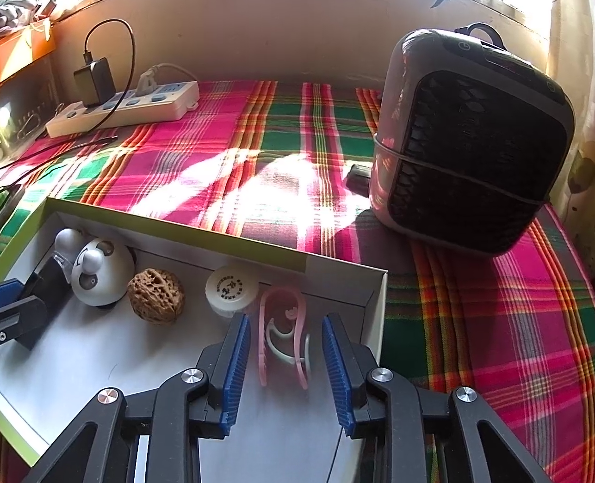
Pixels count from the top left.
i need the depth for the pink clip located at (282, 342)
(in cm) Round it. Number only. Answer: 13
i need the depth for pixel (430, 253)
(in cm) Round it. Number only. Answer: 18
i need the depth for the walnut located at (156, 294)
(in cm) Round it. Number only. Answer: 12
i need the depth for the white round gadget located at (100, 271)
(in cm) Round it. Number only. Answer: 13
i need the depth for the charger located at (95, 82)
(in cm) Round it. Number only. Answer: 27
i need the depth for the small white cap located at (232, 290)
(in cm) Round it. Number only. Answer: 13
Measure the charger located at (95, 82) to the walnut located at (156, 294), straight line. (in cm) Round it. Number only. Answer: 34
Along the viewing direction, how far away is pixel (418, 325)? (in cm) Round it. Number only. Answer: 14
